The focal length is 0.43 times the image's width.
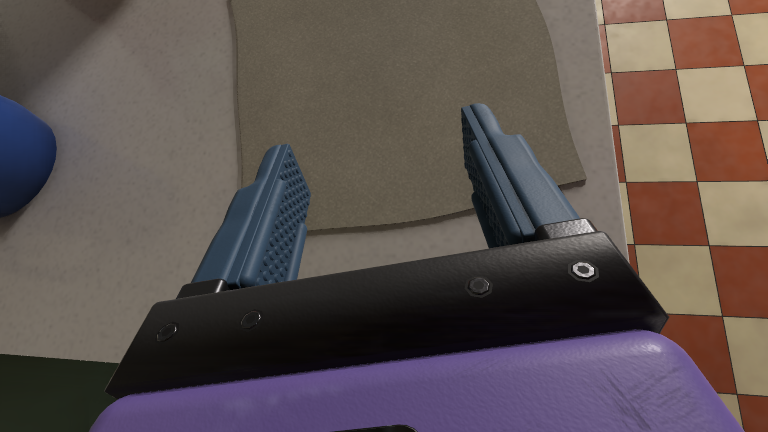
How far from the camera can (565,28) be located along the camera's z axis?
253 millimetres

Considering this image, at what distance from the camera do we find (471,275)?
0.06 metres

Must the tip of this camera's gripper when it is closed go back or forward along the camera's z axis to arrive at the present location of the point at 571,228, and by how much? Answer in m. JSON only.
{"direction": "back", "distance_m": 0.074}

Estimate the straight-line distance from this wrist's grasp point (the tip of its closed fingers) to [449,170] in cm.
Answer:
9.8

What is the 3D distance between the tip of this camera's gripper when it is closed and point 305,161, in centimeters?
12.0

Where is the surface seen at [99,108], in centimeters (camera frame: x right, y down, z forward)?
(-24.7, -9.3, 30.0)

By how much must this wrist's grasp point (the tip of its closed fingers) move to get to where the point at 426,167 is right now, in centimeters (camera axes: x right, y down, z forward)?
(3.2, -0.7, 8.9)

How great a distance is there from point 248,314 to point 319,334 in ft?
0.05

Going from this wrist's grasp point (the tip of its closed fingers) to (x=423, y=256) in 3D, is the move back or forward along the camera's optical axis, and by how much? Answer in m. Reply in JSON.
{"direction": "forward", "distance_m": 0.076}

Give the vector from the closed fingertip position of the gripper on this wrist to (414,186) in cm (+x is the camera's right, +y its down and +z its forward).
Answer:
(2.3, 0.7, 8.7)

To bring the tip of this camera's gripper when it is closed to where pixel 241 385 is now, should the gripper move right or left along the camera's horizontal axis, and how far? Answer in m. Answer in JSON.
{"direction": "left", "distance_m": 0.021}

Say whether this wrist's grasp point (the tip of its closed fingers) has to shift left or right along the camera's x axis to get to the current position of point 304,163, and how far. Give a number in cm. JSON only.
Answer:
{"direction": "left", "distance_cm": 5.7}

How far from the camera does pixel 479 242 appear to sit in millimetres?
224

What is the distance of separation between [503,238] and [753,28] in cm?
172.4

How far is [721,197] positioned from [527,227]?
54.30 inches

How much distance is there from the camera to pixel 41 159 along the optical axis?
0.920 feet

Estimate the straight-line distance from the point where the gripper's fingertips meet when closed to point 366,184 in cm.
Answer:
9.4

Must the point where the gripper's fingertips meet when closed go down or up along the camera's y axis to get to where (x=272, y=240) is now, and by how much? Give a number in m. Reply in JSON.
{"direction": "down", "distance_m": 0.035}

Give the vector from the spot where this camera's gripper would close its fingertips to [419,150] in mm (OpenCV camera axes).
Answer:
(27, -19, 93)

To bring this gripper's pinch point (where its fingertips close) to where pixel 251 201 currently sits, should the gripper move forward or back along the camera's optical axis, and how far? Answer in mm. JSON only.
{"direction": "back", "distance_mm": 36}
